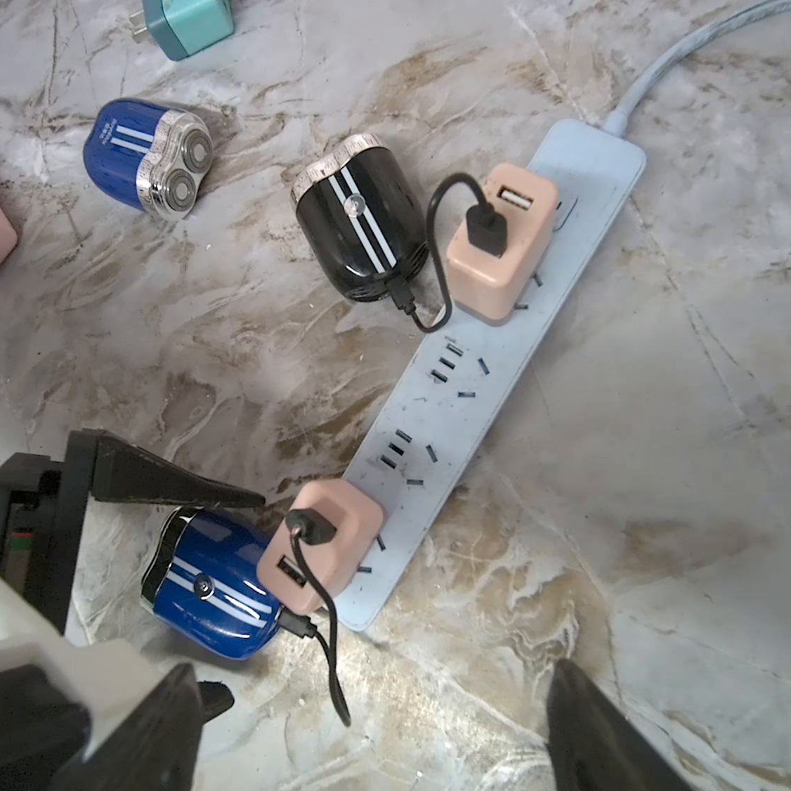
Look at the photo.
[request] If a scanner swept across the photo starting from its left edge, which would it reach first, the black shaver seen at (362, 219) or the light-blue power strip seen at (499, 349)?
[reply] the black shaver
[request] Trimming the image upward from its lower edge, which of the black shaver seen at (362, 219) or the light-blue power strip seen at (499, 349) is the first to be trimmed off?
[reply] the light-blue power strip
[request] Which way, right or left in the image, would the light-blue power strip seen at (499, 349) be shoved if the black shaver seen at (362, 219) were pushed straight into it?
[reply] right
